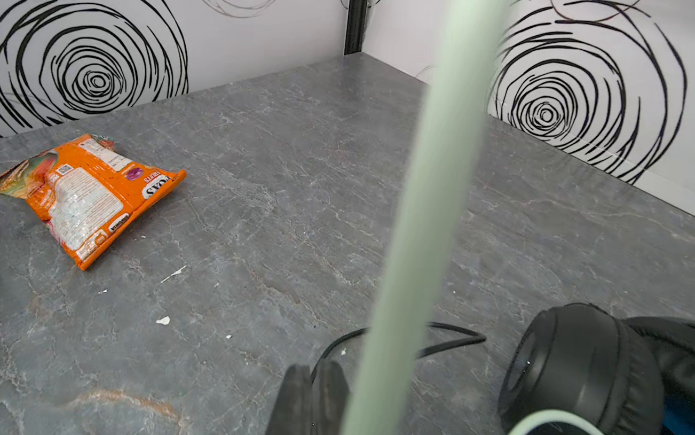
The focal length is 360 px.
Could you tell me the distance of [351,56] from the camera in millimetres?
754

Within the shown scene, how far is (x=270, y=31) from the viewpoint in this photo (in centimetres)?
67.1

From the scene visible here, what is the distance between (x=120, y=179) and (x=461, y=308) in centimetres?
35.0

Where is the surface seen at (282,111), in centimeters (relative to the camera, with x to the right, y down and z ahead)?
(-10.7, -16.0, 55.3)

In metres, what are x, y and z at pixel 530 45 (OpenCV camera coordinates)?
(0.292, -0.263, 0.587)

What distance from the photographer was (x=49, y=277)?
0.988ft

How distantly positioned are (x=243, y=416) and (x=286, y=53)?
0.66 meters

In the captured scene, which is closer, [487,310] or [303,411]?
[303,411]

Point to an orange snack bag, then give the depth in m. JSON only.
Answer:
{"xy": [88, 202], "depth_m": 0.321}

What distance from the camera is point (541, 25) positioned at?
566 millimetres

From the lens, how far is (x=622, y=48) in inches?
20.11

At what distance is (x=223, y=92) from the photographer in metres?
0.58

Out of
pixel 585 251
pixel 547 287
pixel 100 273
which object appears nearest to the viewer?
pixel 100 273

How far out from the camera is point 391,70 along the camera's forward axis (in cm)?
71.8

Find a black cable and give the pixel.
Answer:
[448,345]

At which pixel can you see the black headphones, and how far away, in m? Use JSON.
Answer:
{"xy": [586, 385], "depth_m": 0.210}

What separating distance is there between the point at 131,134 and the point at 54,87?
0.16 m

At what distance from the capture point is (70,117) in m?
0.52

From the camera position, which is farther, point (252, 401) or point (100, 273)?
point (100, 273)

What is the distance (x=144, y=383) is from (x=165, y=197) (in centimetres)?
19.4
